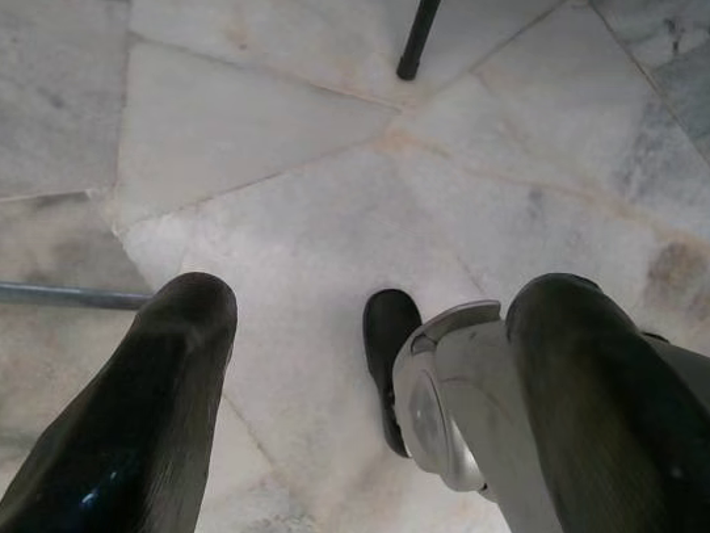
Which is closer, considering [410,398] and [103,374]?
[103,374]

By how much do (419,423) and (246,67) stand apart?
481 millimetres

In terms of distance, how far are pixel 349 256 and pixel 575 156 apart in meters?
0.286

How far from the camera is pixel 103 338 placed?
581 mm

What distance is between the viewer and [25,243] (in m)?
0.585

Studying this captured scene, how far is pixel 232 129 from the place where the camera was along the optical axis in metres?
0.607

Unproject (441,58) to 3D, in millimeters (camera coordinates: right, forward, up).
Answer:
(100, 625, 241)

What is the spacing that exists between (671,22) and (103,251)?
71.1cm

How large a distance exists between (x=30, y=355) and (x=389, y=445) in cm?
41.8

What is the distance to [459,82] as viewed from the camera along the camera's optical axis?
62.4cm

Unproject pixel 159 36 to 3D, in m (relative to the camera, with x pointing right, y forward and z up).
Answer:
(-0.227, 0.611, 0.267)

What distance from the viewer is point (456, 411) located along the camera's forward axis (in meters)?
0.226

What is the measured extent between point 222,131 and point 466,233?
303mm

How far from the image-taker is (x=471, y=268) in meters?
0.613

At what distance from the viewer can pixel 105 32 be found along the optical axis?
1.994 ft

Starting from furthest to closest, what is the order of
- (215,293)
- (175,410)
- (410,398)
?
(410,398) → (215,293) → (175,410)

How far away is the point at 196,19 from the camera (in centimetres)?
61.5

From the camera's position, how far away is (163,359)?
0.068 m

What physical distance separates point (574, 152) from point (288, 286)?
0.365m

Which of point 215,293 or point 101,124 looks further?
point 101,124

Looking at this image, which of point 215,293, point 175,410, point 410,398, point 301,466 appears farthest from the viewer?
point 301,466

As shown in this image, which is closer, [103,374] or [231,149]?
[103,374]

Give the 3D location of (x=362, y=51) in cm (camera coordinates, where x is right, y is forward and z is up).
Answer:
(0.9, 62.1, 24.8)
